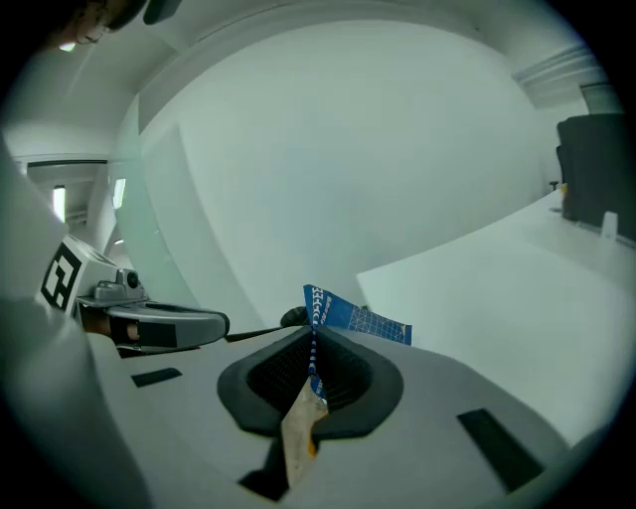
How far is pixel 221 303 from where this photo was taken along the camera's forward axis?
4.094ft

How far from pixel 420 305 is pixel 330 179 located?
89.6 cm

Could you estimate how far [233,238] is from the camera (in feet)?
3.47

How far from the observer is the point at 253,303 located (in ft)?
3.97

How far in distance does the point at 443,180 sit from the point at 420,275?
1080 millimetres

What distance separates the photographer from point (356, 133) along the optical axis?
80.3 cm

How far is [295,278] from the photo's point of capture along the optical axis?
1.11 meters

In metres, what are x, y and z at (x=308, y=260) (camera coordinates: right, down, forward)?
(-0.059, 0.068, 1.065)

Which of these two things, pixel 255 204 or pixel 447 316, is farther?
pixel 255 204

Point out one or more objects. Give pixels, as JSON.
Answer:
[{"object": "flat blue printed wrapper", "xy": [362, 321]}]

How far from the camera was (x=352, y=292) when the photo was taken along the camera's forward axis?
112.0cm

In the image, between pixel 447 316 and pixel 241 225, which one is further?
pixel 241 225

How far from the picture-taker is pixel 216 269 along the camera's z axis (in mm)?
1150

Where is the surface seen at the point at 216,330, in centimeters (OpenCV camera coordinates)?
(-9.3, 7.3, 11.4)

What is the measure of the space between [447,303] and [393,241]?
90.2 cm

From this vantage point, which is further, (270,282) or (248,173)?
(270,282)

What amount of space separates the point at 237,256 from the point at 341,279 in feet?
2.71

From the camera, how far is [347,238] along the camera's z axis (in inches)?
39.45
